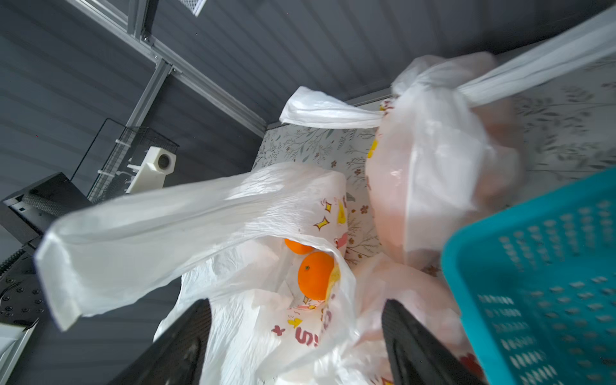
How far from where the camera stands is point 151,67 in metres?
0.667

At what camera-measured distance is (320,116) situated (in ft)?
0.904

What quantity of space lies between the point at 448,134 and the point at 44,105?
848 millimetres

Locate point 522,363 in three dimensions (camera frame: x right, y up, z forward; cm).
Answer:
(17.6, -12.7, 16.9)

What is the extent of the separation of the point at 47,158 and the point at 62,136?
0.198 feet

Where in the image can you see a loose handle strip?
(132,226)

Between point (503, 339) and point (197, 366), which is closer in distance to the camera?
point (197, 366)

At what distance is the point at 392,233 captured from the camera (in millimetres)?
267

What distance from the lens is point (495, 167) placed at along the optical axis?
203mm

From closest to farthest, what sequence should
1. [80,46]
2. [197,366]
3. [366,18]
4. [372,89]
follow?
1. [197,366]
2. [366,18]
3. [372,89]
4. [80,46]

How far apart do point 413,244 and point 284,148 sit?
50.6cm

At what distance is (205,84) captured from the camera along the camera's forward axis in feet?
2.434

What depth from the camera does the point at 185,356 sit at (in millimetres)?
77

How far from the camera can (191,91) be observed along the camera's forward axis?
29.08 inches

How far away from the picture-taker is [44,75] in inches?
20.84

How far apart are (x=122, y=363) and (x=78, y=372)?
0.095 m

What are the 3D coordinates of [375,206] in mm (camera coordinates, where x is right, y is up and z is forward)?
(100, -20, 279)
